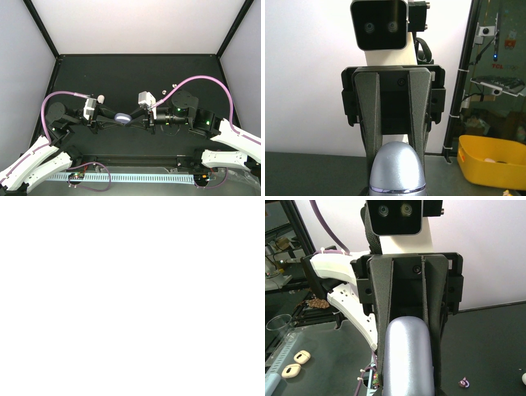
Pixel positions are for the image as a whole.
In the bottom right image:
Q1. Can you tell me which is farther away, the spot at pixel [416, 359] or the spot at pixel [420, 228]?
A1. That would be the spot at pixel [420, 228].

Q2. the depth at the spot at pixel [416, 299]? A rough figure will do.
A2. It's 16cm away.

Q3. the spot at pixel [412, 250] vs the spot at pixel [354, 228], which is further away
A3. Looks like the spot at pixel [354, 228].

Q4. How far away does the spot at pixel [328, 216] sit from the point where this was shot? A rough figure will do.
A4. Approximately 59cm.

